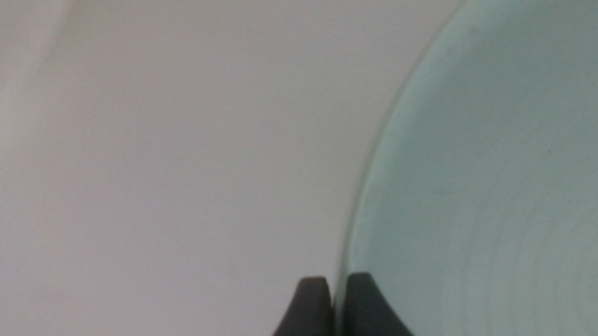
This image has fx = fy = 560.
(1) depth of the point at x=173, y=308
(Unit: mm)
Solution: about 209 mm
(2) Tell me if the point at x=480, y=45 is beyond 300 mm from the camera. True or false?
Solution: false
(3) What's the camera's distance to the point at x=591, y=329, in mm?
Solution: about 140 mm
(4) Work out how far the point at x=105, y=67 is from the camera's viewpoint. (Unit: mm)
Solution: about 210 mm
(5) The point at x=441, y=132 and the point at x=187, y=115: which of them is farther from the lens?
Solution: the point at x=187, y=115
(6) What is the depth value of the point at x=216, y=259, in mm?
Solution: about 213 mm
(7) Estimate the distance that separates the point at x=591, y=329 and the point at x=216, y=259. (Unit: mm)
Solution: about 128 mm
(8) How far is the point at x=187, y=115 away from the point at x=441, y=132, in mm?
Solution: about 115 mm
